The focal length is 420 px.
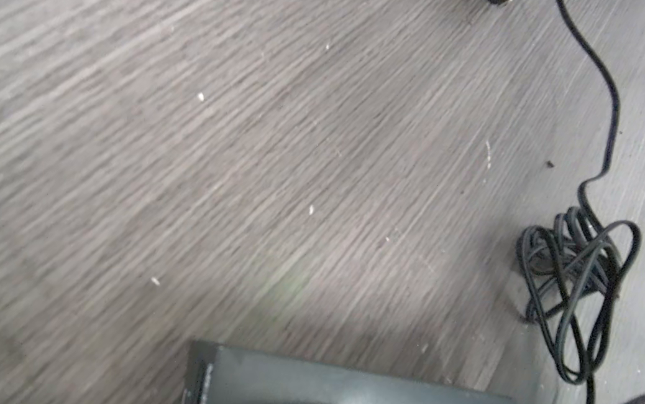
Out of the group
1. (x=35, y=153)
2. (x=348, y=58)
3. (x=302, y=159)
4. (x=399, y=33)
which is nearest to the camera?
(x=35, y=153)

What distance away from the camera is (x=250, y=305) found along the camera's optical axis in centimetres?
11.5

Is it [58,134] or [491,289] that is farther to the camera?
[491,289]

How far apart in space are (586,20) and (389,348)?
0.249m

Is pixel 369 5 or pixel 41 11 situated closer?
pixel 41 11

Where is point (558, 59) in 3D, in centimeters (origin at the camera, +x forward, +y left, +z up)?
(25.7, -12.7, 7.3)

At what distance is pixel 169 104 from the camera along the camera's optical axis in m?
0.110

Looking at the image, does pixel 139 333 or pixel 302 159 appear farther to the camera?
pixel 302 159

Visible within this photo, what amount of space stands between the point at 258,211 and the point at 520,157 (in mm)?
147

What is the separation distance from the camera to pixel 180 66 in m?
0.114

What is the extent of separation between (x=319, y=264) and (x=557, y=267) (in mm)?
118

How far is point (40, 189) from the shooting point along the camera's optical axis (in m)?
0.087

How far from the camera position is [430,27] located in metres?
0.190

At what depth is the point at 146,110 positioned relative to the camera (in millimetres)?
106

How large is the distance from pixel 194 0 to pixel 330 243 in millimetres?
81

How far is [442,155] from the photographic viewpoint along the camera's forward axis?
18.0 cm

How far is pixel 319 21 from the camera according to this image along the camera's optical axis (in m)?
0.150

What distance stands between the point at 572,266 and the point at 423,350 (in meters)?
0.093

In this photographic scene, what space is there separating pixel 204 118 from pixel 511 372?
0.157 m

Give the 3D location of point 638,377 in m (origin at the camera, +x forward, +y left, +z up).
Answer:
(0.253, -0.168, -0.090)

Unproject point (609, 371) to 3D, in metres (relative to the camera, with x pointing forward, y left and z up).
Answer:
(0.235, -0.143, -0.081)

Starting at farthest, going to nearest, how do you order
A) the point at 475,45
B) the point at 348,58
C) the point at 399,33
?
the point at 475,45, the point at 399,33, the point at 348,58

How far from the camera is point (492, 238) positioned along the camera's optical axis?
0.628 feet
